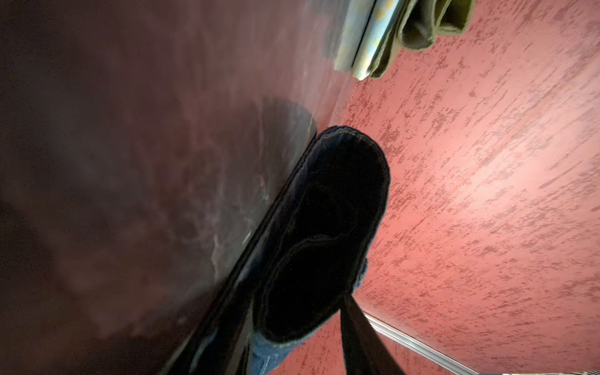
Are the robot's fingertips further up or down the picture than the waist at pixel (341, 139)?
The robot's fingertips are further down in the picture.
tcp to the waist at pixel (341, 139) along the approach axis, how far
Moving straight along its axis, the tool tip reaches the level of the waist at pixel (341, 139) after 3.1 inches.
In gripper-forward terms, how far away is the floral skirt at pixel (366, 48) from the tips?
Depth-wise, along the approach, the floral skirt at pixel (366, 48) lies in front of the fingers by 5.4 inches.
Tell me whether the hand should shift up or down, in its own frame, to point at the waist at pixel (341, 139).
In the gripper frame, the vertical direction toward the waist at pixel (341, 139) is up.
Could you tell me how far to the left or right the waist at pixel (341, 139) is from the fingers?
Measured sideways from the fingers, the position of the waist at pixel (341, 139) is 1.2 inches right.
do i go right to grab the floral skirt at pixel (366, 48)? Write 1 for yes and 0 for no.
1
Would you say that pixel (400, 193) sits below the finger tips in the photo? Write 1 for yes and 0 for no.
0.
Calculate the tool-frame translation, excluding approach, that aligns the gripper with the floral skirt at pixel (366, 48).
To line the gripper up with the floral skirt at pixel (366, 48) in its own frame, it should move 2.3 inches right and 4.1 inches up.
